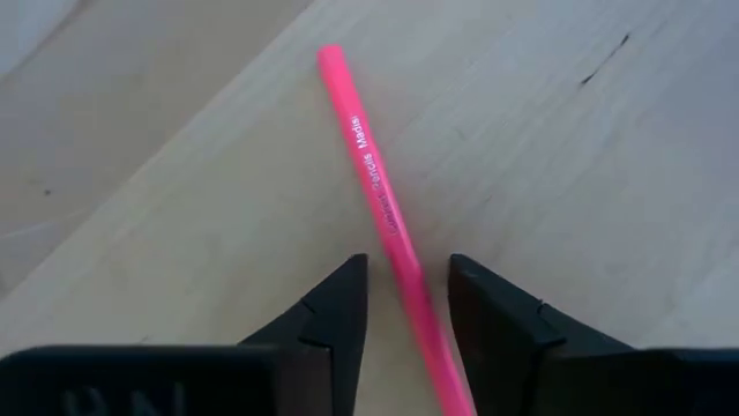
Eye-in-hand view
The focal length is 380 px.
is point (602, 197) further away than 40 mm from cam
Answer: Yes
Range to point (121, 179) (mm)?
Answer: 103 mm
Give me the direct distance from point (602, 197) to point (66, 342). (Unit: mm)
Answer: 154 mm
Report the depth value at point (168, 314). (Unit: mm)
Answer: 103 mm
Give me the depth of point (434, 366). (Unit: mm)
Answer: 102 mm
